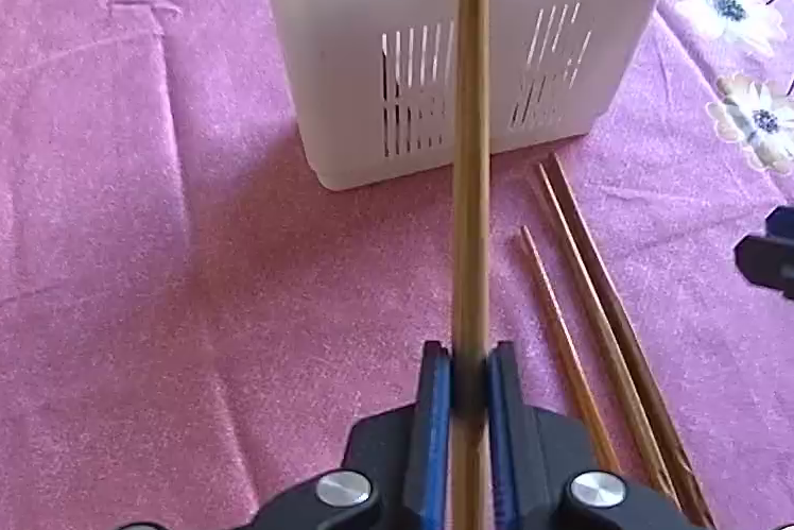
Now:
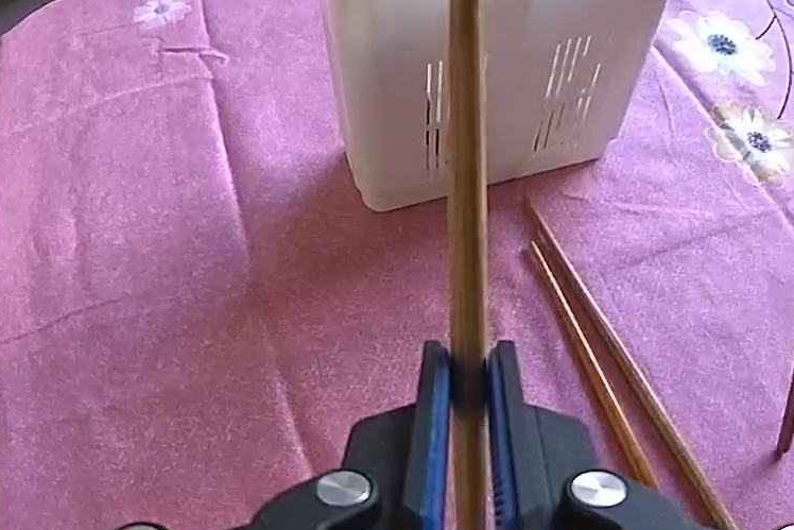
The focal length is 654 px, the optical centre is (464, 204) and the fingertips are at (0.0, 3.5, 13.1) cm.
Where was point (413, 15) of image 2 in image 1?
out of view
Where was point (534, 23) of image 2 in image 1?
out of view
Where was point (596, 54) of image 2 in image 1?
[586, 20]
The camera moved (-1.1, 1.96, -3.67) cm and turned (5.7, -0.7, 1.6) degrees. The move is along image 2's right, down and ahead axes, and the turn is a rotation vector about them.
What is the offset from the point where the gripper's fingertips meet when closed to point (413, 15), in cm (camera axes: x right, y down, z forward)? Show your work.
In image 1: out of view, so can't triangulate
Estimated depth ≈ 21.5 cm
Right of the camera ≈ -1.7 cm
Down from the camera ≈ -6.4 cm
Offset = (right, down, depth) - fingertips = (-1.7, -6.4, 21.5) - (0.0, 3.5, 13.1) = (-1.7, -9.9, 8.4) cm
Between the fingers? no
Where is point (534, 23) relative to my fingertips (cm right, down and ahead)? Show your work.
In image 1: out of view, so can't triangulate
Estimated depth ≈ 23.8 cm
Right of the camera ≈ 2.6 cm
Down from the camera ≈ -6.8 cm
Offset = (right, down, depth) - fingertips = (2.6, -6.8, 23.8) - (0.0, 3.5, 13.1) = (2.6, -10.3, 10.7) cm
Between the fingers? no
